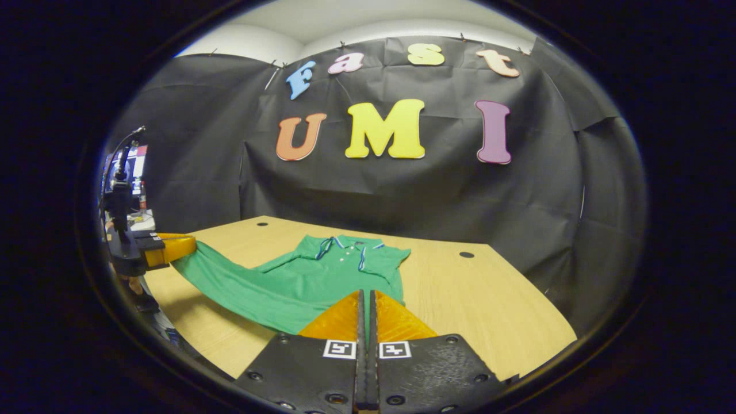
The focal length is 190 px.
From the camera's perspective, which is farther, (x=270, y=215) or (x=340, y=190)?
(x=270, y=215)

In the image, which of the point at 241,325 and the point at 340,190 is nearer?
the point at 241,325

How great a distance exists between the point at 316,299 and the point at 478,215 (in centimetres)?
64.1

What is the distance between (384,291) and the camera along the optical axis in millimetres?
332

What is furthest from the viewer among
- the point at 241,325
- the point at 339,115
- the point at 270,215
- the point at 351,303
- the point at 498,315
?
the point at 270,215

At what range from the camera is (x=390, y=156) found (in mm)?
715

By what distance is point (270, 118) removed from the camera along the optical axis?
2.966ft

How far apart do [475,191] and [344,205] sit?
0.554 meters

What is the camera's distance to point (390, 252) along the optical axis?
1.740 ft

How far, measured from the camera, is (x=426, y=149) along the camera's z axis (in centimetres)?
65.6

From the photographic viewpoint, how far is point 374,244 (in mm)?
590

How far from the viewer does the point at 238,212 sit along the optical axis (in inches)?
35.97

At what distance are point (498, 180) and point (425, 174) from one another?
0.982 feet

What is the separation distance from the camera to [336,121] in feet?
2.610

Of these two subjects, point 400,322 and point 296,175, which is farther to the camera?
point 296,175

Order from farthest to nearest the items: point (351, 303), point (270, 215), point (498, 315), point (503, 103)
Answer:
point (270, 215)
point (503, 103)
point (498, 315)
point (351, 303)

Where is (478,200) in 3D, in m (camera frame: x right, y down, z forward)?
(0.416, -0.050, 0.620)

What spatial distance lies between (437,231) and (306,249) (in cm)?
50.0

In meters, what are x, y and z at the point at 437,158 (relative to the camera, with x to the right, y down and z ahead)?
(0.260, -0.232, 0.642)

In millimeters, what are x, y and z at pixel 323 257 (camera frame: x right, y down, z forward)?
(-122, 134, 461)

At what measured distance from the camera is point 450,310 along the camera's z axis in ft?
0.883

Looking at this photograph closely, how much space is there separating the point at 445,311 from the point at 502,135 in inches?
27.80

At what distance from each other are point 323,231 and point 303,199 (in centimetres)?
26.6
